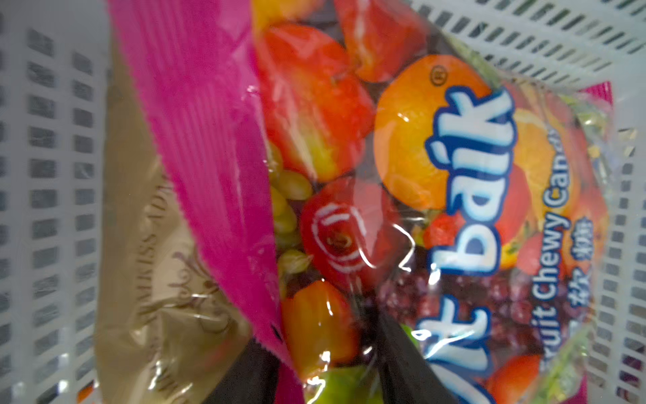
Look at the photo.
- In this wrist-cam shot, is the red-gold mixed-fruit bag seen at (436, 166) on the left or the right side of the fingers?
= right
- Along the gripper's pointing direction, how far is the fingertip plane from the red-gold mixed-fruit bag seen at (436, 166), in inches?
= 0.2
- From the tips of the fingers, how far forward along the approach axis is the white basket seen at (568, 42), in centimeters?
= 7.4
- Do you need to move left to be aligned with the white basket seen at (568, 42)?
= No.
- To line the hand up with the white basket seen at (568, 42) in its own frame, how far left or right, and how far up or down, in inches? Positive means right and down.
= (4.9, -4.0)
